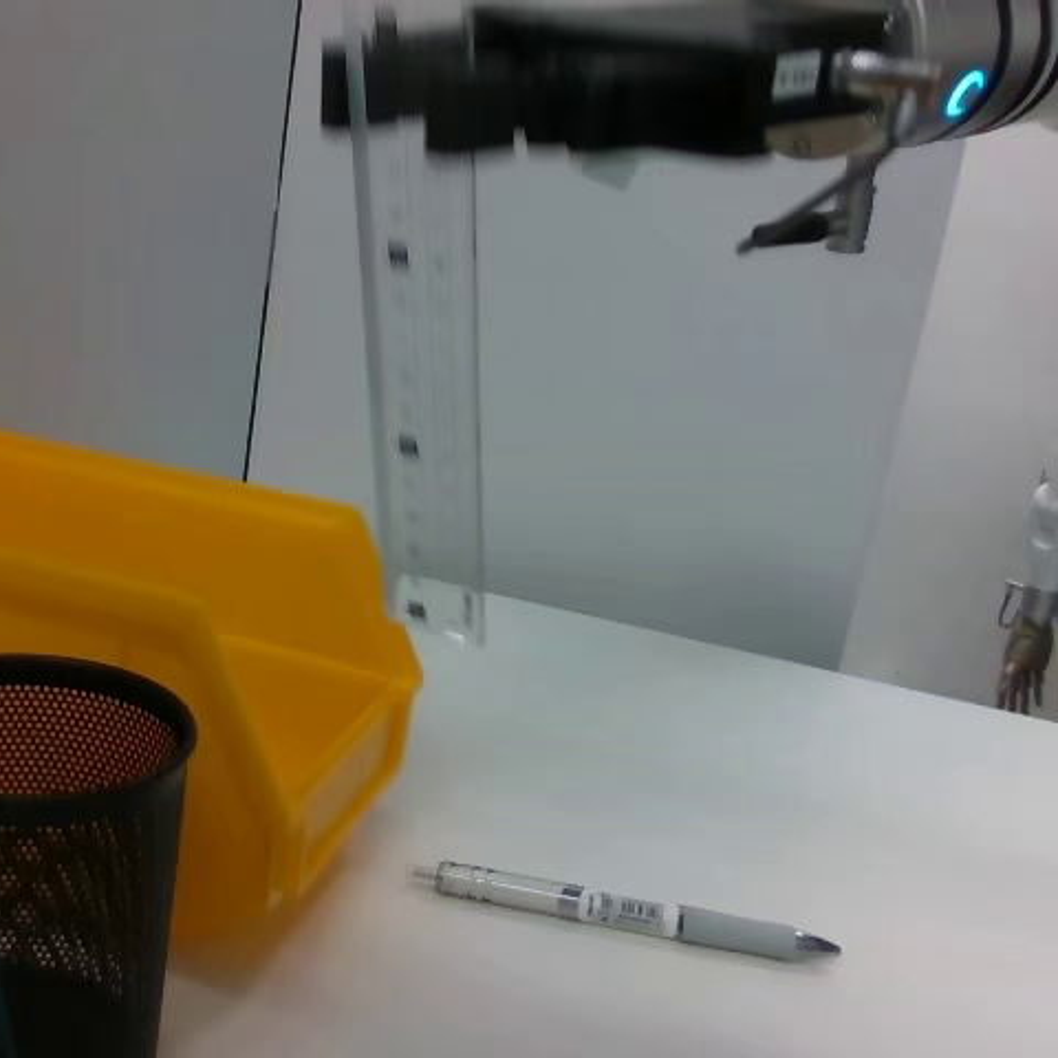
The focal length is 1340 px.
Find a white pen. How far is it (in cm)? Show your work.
Position in the image: (702, 926)
Edge pixels: (410, 870), (839, 954)
Size in pixels = sqrt((839 - 410)**2 + (954 - 870)**2) = 437 px
Real size ~ 15.0 cm
Distance from the camera = focal length * real size / size in pixels = 1340 * 15.0 / 437 = 46.0 cm
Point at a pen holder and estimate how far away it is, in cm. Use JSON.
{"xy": [16, 882], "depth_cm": 30.1}
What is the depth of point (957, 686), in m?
2.35
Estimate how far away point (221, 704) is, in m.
0.39
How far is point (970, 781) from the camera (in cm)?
64.4
